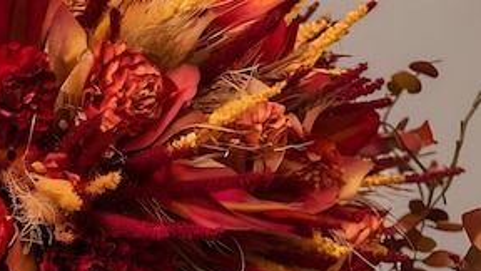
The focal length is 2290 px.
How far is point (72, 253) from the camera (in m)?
1.418
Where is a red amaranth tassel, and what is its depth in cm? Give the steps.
Position in the image: (151, 228)
Endpoints: (91, 219), (222, 233)
Apparent span = sqrt((222 - 91)^2 + (233 - 219)^2) = 132 px
Physical span: about 8.1 cm
Depth = focal length * physical span / apparent span = 2290 * 8.1 / 132 = 140.5 cm
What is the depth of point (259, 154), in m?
1.458
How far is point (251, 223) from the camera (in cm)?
142.1
